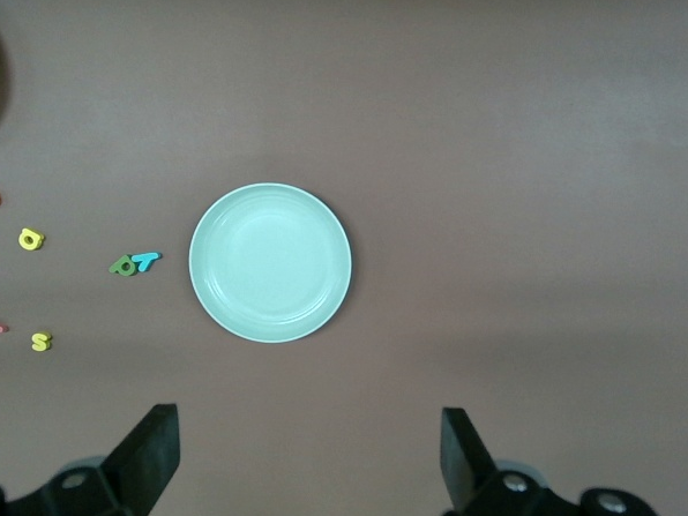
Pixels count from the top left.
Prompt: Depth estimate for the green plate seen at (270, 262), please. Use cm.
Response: ~56.5 cm

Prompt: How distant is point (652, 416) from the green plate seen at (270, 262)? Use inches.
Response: ~21.4 in

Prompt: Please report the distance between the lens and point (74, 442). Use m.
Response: ~0.615 m

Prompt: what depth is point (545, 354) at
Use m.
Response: ~0.581 m

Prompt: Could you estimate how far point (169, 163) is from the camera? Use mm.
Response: ~554 mm

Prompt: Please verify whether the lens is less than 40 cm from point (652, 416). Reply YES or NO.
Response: NO

